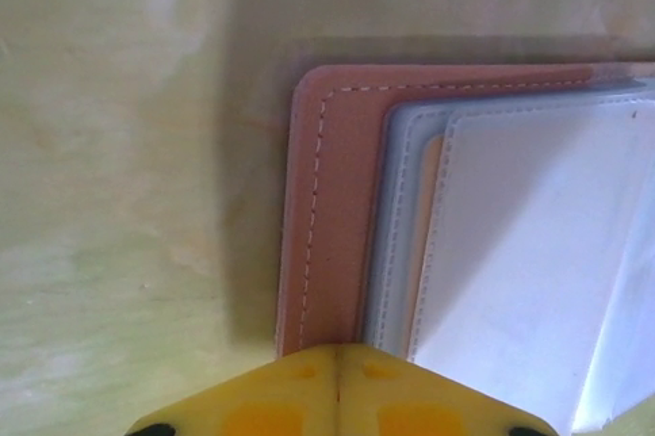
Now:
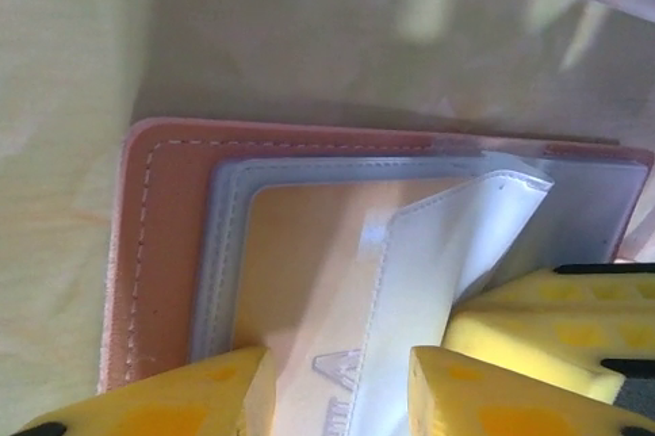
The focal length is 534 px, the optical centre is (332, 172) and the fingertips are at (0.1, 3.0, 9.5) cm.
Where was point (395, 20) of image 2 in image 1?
out of view
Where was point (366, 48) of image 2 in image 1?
out of view
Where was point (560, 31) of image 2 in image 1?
out of view
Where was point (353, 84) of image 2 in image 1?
out of view
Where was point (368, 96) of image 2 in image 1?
[522, 9]
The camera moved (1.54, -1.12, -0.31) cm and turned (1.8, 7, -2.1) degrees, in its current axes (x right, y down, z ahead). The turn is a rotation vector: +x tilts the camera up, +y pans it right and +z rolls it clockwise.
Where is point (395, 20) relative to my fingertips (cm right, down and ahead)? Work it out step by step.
Match in image 1: out of view, so can't triangulate
Depth by eye: about 9.5 cm
Right of the camera = (x - centre x) * depth / focal length = (395 - 332) * 9.5 / 534 = 1.1 cm
Down from the camera = (y - centre y) * depth / focal length = (20 - 172) * 9.5 / 534 = -2.7 cm
From the fingertips = (right, down, depth) - fingertips = (1.1, -2.7, 9.5) - (0.1, 3.0, 9.5) = (1.0, -5.7, 0.0) cm
If I closed now, would that point be between the fingertips? no
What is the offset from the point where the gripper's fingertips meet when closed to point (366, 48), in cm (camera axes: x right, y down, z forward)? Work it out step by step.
Match in image 1: out of view, so can't triangulate
Depth by eye: about 9.3 cm
Right of the camera = (x - centre x) * depth / focal length = (366 - 332) * 9.3 / 534 = 0.6 cm
Down from the camera = (y - centre y) * depth / focal length = (48 - 172) * 9.3 / 534 = -2.2 cm
From the fingertips = (right, down, depth) - fingertips = (0.6, -2.2, 9.3) - (0.1, 3.0, 9.5) = (0.5, -5.2, -0.2) cm
If I closed now, would that point be between the fingertips? no
